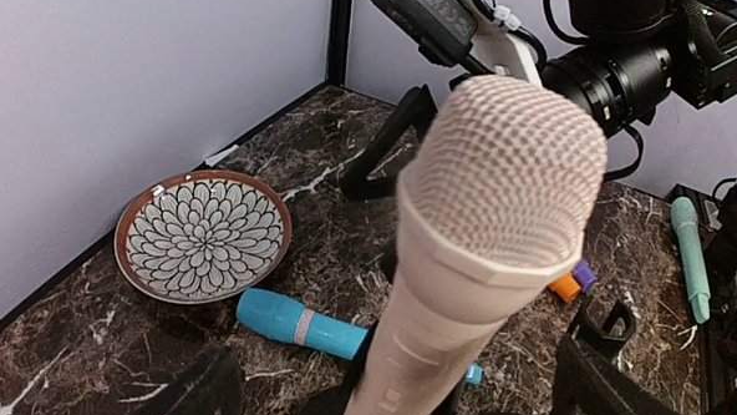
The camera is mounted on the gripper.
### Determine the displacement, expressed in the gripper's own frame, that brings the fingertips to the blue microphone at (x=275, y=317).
Left: 0.105 m, down: 0.201 m, forward: 0.201 m.

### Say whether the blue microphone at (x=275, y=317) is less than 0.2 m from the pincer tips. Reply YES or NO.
NO.

